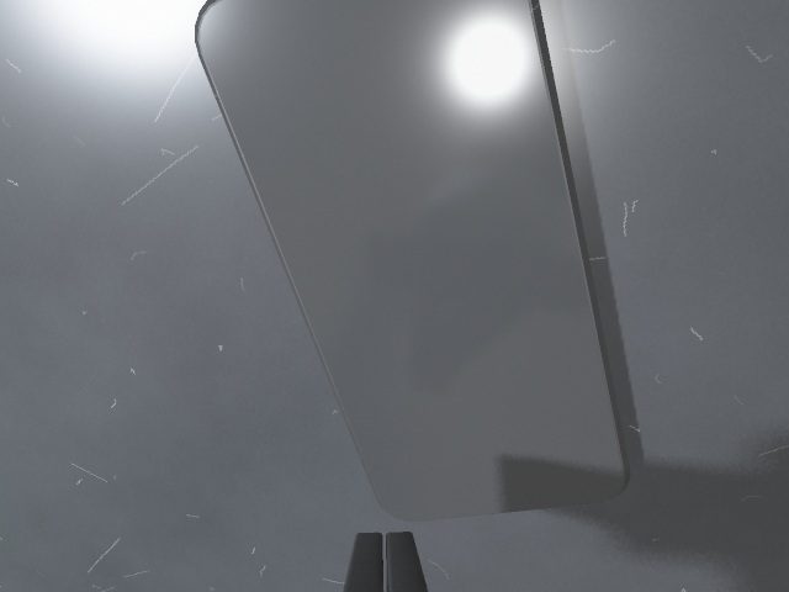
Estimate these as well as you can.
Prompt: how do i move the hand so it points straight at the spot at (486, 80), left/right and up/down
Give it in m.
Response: Right by 0.020 m / up by 0.097 m

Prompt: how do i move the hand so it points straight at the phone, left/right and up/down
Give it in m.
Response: Right by 0.010 m / up by 0.064 m

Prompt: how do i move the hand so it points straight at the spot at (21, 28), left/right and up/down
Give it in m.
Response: Left by 0.084 m / up by 0.110 m

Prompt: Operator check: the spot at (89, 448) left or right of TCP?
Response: Left

